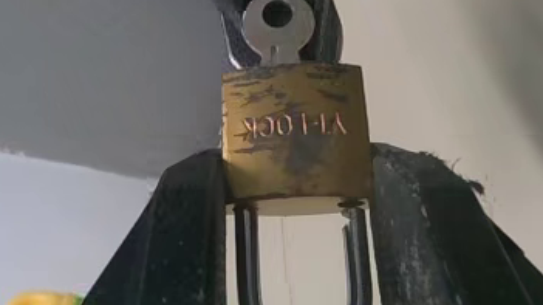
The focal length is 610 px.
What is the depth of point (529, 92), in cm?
20.8
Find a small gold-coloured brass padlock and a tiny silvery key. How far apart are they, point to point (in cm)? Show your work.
Small gold-coloured brass padlock: pixel (293, 129), depth ≈ 9.6 cm
Tiny silvery key: pixel (280, 30), depth ≈ 11.5 cm
Offset in the image plane ≈ 1.8 cm
Depth offset = 11.5 - 9.6 = 1.9 cm
Total distance = sqrt(offset in the image plane^2 + depth offset^2) = sqrt(1.8^2 + 1.9^2) = 2.6 cm
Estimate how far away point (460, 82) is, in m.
0.253
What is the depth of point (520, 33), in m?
0.219
